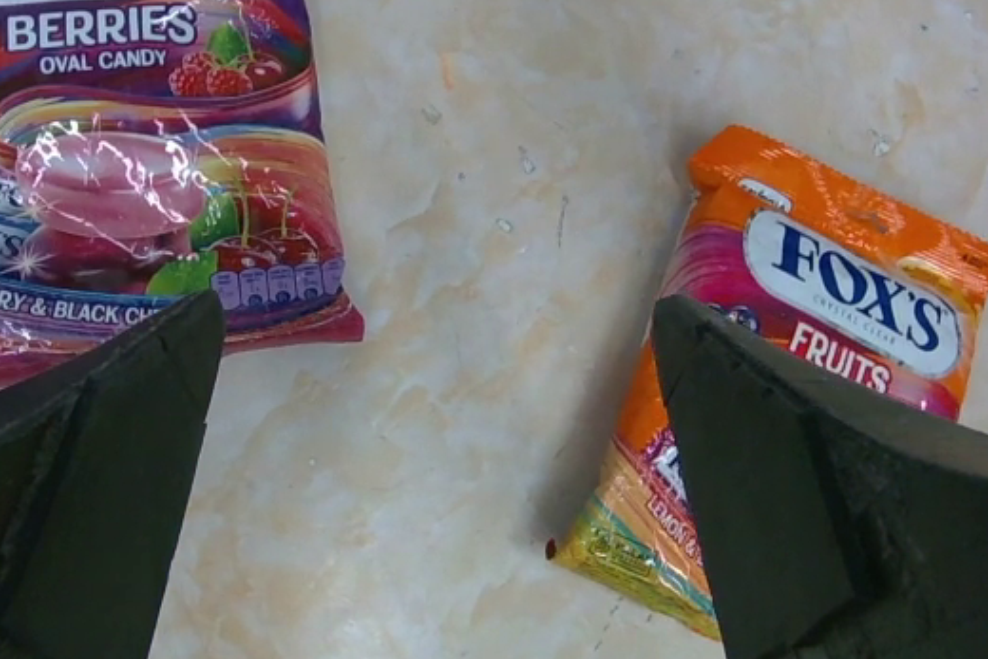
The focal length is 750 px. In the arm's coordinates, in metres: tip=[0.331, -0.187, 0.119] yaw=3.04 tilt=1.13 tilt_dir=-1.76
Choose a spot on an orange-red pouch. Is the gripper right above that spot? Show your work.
Orange-red pouch: at (823, 314)
Where the gripper would land: (386, 351)
Gap right in the image: about 0.149 m
Gap up in the image: about 0.012 m
Image right, in the arm's axes = (cos(yaw), sin(yaw)) = (cos(3.04), sin(3.04)) = (-0.995, 0.101)
Image up, in the arm's axes = (-sin(yaw), cos(yaw)) = (-0.101, -0.995)
Move = gap right * image right + gap up * image up = 0.149 * (-0.995, 0.101) + 0.012 * (-0.101, -0.995) = (-0.149, 0.003) m
Target = tip + move = (0.331, -0.187) + (-0.149, 0.003) = (0.182, -0.184) m
Distance to move = sqrt((-0.149)^2 + 0.003^2) = 0.149 m
Lined up (within 0.02 m)? 0.149 >= 0.02, so no
